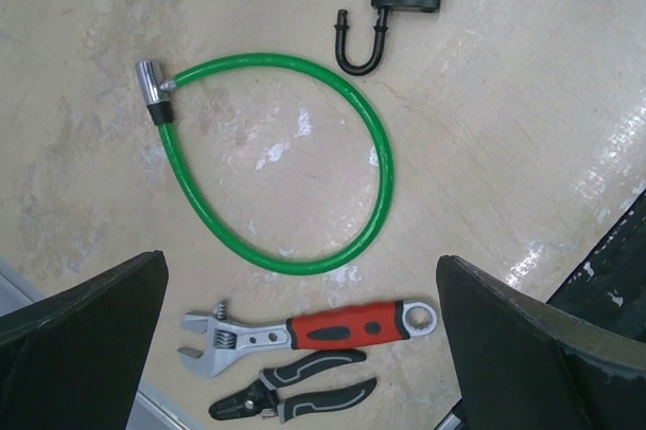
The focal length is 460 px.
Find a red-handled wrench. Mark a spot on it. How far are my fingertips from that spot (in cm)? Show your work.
Where the fingertips would meet: at (299, 263), depth ≈ 14.8 cm
Red-handled wrench: at (371, 324), depth ≈ 39.0 cm
Forward = object depth - fingertip depth = 39.0 - 14.8 = 24.2 cm
Right of the fingertips ≈ 4.9 cm
Down from the fingertips ≈ 9.3 cm
Distance = sqrt(forward^2 + right^2 + down^2) = sqrt(24.2^2 + 4.9^2 + 9.3^2) = 26.4 cm
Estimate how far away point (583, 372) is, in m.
0.07
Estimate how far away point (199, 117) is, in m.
0.42
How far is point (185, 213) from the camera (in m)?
0.44
